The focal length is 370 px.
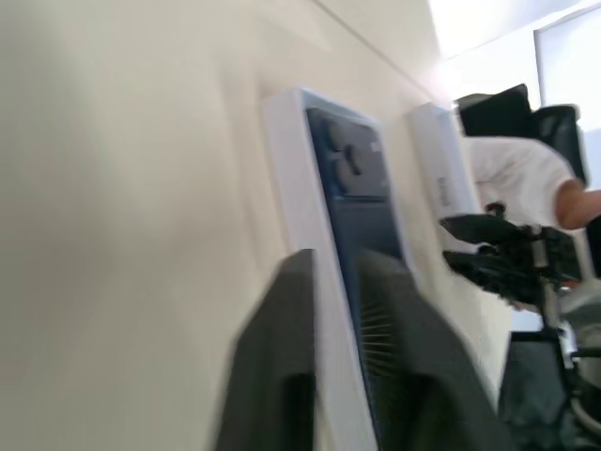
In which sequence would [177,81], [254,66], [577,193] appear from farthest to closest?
1. [577,193]
2. [254,66]
3. [177,81]

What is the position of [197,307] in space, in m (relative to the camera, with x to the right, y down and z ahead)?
(-0.032, 0.025, 0.117)

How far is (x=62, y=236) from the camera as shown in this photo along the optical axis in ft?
0.292

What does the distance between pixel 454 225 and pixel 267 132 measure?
0.184 m

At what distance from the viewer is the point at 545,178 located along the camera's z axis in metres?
0.939

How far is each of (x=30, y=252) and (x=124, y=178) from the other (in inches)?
1.27

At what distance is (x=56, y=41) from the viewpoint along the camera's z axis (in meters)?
0.098

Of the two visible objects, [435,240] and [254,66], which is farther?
[435,240]

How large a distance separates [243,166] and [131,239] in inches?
2.44

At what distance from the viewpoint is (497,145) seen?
975 millimetres

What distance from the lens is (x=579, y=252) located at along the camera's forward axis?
26.1cm

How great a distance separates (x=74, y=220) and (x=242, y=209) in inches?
2.55

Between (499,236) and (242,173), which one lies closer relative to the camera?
(242,173)

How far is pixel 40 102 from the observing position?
0.301 feet

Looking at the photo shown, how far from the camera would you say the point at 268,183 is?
0.538 ft

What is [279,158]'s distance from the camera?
0.556 feet

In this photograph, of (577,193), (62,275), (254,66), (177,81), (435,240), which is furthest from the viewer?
(577,193)

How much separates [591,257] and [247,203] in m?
0.253

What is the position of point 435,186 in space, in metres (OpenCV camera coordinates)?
(0.141, -0.043, 0.387)

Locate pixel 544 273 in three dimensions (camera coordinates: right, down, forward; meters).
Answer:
(0.168, 0.032, 0.253)

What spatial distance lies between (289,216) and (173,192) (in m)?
0.060

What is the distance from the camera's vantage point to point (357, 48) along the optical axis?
29.8cm

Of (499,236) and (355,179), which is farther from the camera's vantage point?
(499,236)
